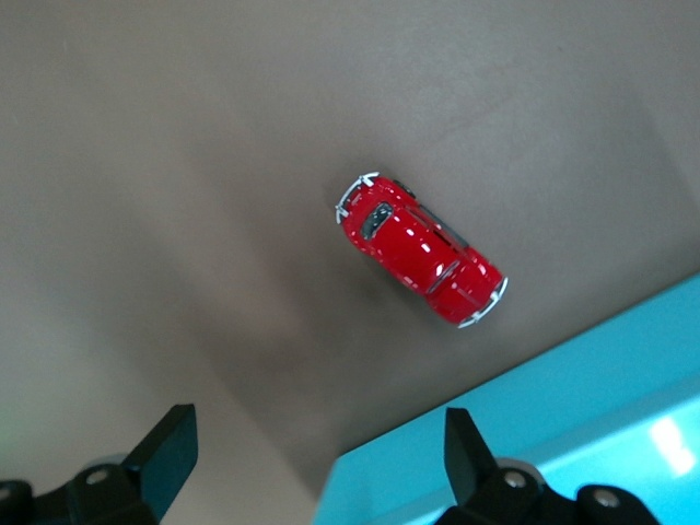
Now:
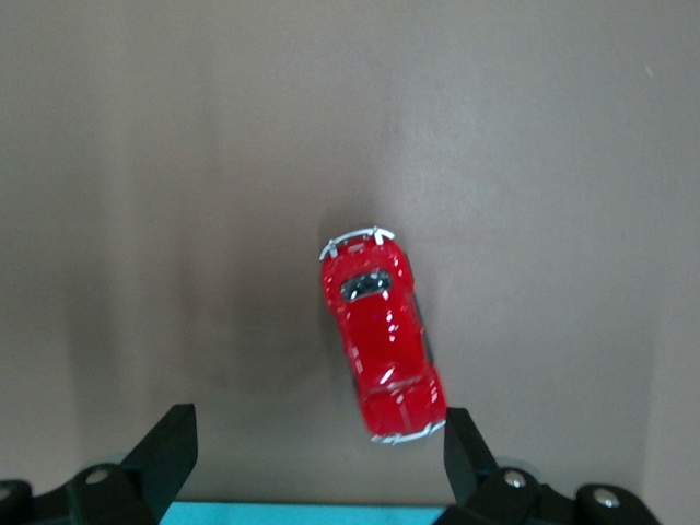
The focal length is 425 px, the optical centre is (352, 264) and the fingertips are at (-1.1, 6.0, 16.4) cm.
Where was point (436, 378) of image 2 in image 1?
[478, 255]
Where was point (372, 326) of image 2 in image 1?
[400, 247]
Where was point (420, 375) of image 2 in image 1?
[457, 260]
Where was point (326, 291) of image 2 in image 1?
[356, 243]
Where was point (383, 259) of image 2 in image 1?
[379, 194]
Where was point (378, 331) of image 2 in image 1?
[407, 247]
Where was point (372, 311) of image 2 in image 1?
[393, 236]
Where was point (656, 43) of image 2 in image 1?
out of view
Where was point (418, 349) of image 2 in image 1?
[443, 242]
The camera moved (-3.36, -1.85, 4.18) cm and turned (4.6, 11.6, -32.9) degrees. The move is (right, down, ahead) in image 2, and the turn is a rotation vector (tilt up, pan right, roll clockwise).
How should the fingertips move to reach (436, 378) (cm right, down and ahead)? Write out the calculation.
Match in image 1: (478, 255)
Lens distortion: small
With the camera's turn undone = (478, 255) rotated by (-4.6, -11.6, 32.9) degrees = (369, 331)
Parallax in x = 369 - 436 = -67 px
Pixels from centre = 369 - 352 = 17 px
Depth = (focal length * move right - pixels from centre * move ahead) / parallax = (425 * (-3.36) - 17 * 4.18) / (-67) = (-1428 - 71.06) / (-67) = -1499.06 / (-67) = 22.4 cm
Right of the camera = (x - centre x) * depth / focal length = (436 - 352) * 22.4 / 425 = 4.4 cm
Down from the camera = (y - centre y) * depth / focal length = (378 - 264) * 22.4 / 425 = 6.0 cm
Offset = (right, down, depth) - fingertips = (4.4, 6.0, 22.4) - (-1.1, 6.0, 16.4) = (5.5, 0.0, 6.0) cm
Would the fingertips close on that exact spot? no
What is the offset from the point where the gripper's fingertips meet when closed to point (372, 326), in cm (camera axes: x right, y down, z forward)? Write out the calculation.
Match in image 1: (400, 247)
Lens distortion: small
With the camera's turn undone = (400, 247) rotated by (-4.6, -11.6, 32.9) degrees = (310, 284)
Parallax in x = 310 - 372 = -62 px
Pixels from centre = 310 - 352 = -42 px
Depth = (focal length * move right - pixels from centre * move ahead) / parallax = (425 * (-3.36) - (-42) * 4.18) / (-62) = (-1428 - (-175.56)) / (-62) = -1252.44 / (-62) = 20.2 cm
Right of the camera = (x - centre x) * depth / focal length = (372 - 352) * 20.2 / 425 = 1.0 cm
Down from the camera = (y - centre y) * depth / focal length = (326 - 264) * 20.2 / 425 = 2.9 cm
Offset = (right, down, depth) - fingertips = (1.0, 2.9, 20.2) - (-1.1, 6.0, 16.4) = (2.1, -3.1, 3.8) cm
Would the fingertips close on that exact spot? no
